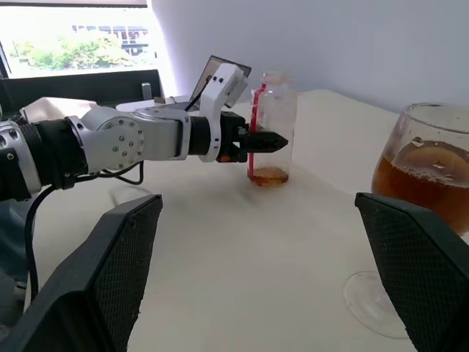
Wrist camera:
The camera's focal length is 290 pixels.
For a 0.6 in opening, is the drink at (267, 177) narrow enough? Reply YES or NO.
NO.

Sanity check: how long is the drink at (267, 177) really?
Roughly 2.2 in at its longest.

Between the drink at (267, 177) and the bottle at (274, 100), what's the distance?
4.2 in or so.

